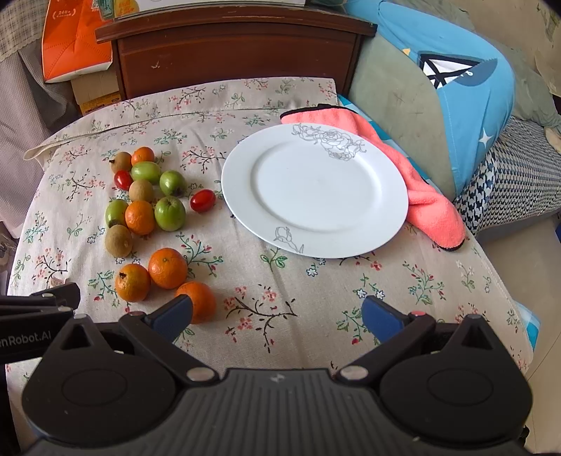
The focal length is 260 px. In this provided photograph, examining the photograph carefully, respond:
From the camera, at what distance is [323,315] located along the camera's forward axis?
0.203 metres

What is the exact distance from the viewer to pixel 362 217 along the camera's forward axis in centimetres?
25.9

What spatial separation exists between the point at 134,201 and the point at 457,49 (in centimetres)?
45.3

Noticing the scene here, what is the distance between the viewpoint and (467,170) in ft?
0.967

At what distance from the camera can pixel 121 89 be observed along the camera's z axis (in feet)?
1.160

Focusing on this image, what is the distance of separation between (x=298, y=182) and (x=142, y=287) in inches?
7.55

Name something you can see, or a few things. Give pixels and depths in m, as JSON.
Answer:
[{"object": "plate", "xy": [316, 191], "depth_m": 0.277}, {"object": "dark wooden cabinet", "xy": [231, 49], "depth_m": 0.357}, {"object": "pink towel", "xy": [431, 207], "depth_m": 0.256}]

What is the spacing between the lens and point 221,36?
332 mm

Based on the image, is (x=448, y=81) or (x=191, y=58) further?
(x=191, y=58)

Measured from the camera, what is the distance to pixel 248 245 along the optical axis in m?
0.234

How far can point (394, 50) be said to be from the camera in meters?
0.338

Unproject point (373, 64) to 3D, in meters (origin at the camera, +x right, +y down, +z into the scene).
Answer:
(0.188, -0.334, 0.403)

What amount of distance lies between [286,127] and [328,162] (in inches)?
2.99

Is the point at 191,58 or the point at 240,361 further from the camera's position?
the point at 191,58

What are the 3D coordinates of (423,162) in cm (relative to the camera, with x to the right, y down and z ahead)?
(23.5, -11.7, 36.0)

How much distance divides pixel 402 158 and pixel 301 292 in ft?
0.762

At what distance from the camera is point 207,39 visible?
328 millimetres
